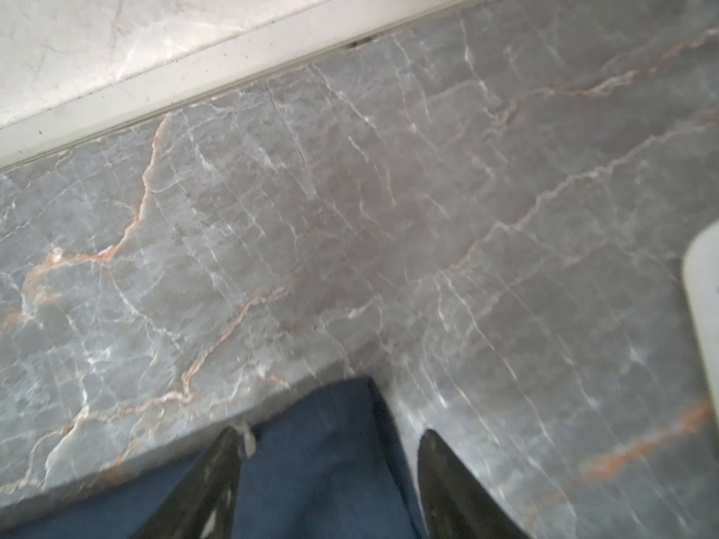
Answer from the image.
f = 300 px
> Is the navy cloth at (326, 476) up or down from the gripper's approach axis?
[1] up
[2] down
[2] down
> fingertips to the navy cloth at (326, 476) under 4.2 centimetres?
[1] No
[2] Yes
[2] Yes
